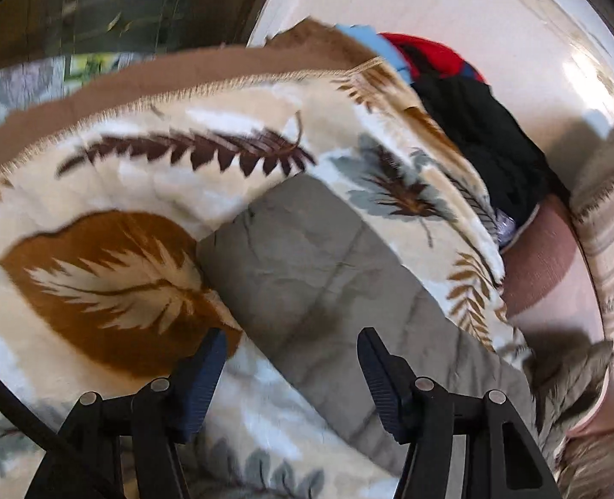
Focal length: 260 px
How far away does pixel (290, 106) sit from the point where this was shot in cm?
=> Depth: 26.9 centimeters.
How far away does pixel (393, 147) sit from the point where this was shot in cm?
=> Depth: 30.6 centimeters.
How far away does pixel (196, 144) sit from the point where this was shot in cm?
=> Depth: 19.8 centimeters.
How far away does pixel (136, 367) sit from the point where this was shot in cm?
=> Depth: 10.5 centimeters.
